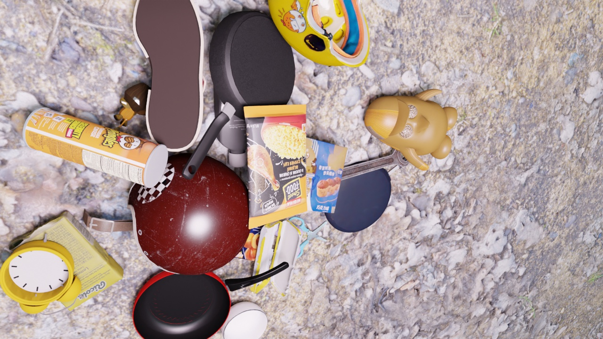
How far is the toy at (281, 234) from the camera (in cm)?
104.2
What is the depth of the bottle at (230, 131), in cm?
88.3
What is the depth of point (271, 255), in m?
0.963
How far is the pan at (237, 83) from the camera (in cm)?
78.0
